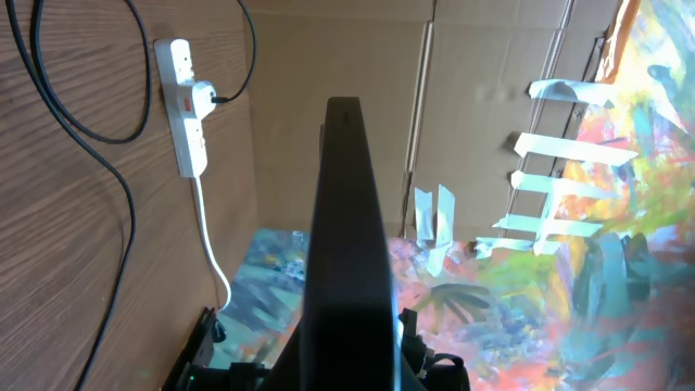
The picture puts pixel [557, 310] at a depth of 48 inches.
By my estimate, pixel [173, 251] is 22 inches from the camera.
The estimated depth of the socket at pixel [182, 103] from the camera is 20 inches.
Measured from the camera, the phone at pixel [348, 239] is 3 inches away.
